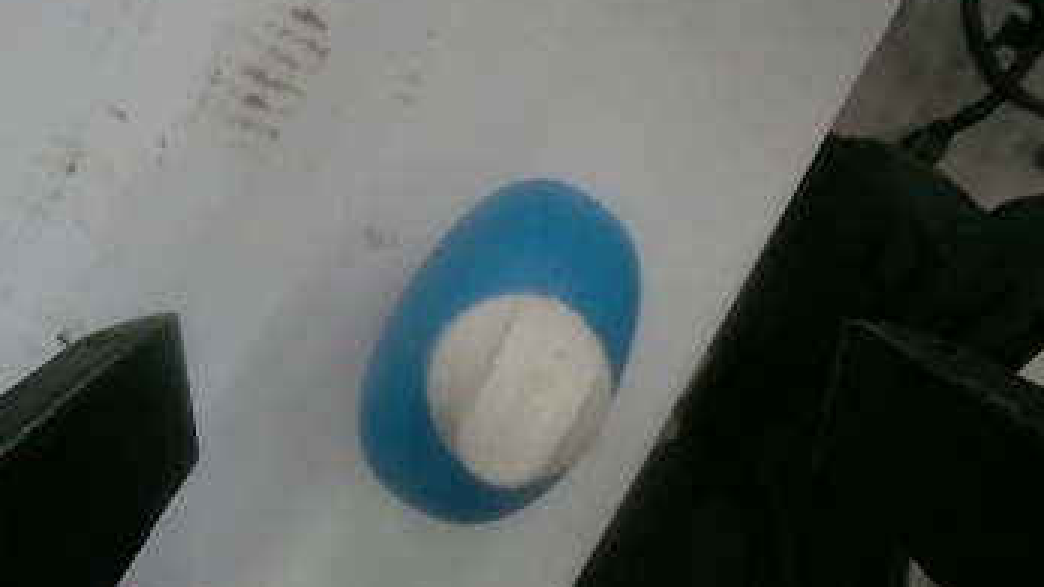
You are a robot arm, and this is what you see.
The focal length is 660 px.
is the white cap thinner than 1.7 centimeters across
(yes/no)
No
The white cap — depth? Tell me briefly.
I'd estimate 10.7 centimeters.
